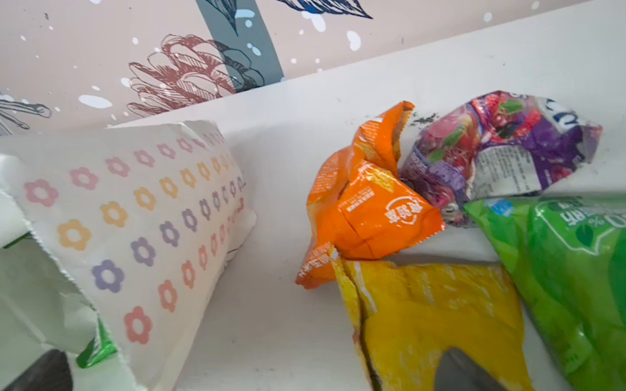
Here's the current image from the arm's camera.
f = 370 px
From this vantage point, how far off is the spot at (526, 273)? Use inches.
about 10.3 inches

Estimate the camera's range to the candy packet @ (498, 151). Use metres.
about 0.274 metres

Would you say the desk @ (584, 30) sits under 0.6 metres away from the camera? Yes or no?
yes

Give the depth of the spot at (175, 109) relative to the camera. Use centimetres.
about 62.6 centimetres

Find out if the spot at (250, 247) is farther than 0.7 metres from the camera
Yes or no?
no

